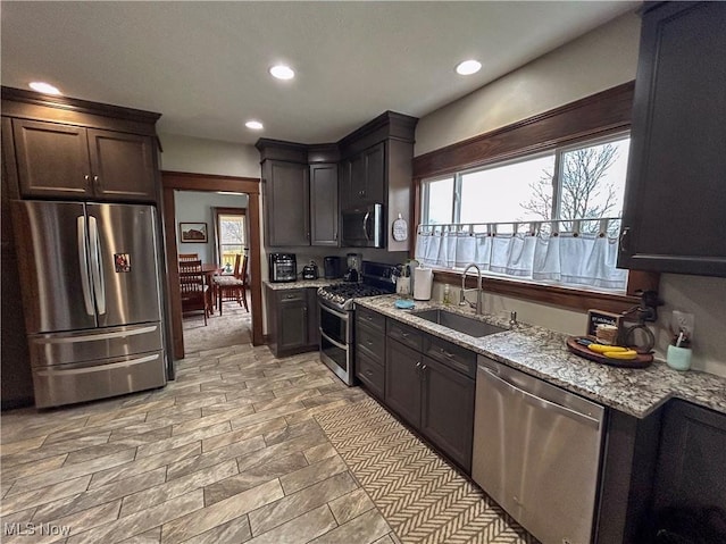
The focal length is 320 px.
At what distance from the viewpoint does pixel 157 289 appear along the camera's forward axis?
2986mm

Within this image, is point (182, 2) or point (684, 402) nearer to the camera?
point (684, 402)

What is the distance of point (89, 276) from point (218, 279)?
3.56 m

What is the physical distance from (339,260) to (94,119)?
2.82 meters

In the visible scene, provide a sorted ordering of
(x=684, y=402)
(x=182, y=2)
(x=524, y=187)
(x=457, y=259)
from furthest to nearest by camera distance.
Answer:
1. (x=457, y=259)
2. (x=524, y=187)
3. (x=182, y=2)
4. (x=684, y=402)

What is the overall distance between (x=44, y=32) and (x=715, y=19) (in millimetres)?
3178

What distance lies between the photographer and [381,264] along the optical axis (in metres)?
3.61

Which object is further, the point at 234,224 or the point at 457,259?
the point at 234,224

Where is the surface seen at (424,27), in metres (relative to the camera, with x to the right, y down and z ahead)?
(0.34, -1.34, 1.73)

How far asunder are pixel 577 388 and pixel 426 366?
99 centimetres

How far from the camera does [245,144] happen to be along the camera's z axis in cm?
398

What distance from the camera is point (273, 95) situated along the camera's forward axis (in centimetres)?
259

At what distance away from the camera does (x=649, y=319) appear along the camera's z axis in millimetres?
1589

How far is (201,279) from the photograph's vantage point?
5349 mm

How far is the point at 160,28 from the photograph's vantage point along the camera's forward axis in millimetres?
1732

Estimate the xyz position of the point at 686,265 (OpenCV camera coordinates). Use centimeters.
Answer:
(131, -3, 128)

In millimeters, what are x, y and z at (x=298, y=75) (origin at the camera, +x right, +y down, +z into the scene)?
(-460, -1396, 2248)

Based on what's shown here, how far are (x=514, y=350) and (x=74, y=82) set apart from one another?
138 inches

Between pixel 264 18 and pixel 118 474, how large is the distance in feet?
9.34

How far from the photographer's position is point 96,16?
1.63 meters

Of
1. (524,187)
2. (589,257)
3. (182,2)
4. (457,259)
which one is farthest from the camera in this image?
(457,259)

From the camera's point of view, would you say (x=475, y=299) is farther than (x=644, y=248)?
Yes

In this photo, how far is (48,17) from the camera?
64.5 inches
